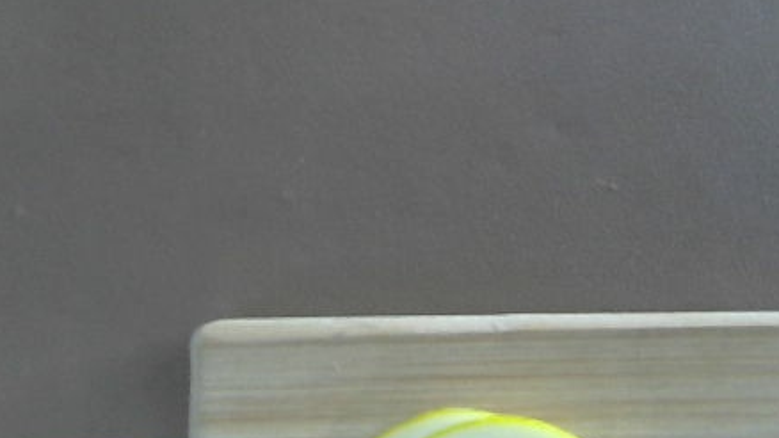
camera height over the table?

roughly 19.3cm

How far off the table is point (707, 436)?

roughly 2.2cm

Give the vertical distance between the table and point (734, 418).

roughly 2.2cm

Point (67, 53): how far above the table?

roughly 0.0cm

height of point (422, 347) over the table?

roughly 2.2cm

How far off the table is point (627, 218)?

roughly 0.0cm

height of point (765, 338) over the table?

roughly 2.1cm

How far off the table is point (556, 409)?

roughly 2.2cm

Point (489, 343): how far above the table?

roughly 2.2cm

